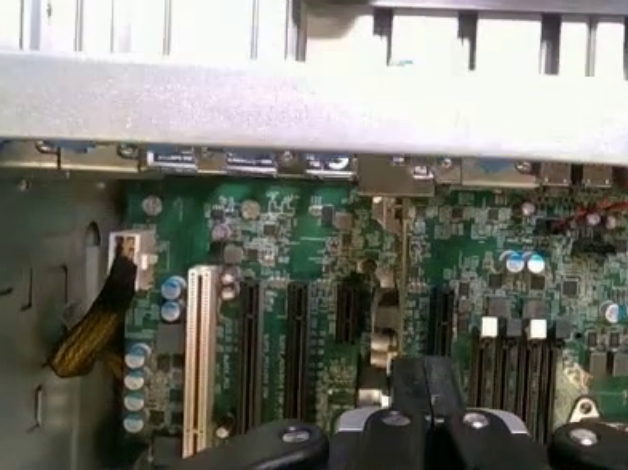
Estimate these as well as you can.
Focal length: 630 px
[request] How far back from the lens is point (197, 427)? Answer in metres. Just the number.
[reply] 0.268
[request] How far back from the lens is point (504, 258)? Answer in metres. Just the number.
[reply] 0.269
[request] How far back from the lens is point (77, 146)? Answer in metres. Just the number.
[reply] 0.155
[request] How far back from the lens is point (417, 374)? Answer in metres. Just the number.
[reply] 0.143
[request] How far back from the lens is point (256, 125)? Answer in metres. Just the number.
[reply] 0.119
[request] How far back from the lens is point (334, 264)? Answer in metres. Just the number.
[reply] 0.275
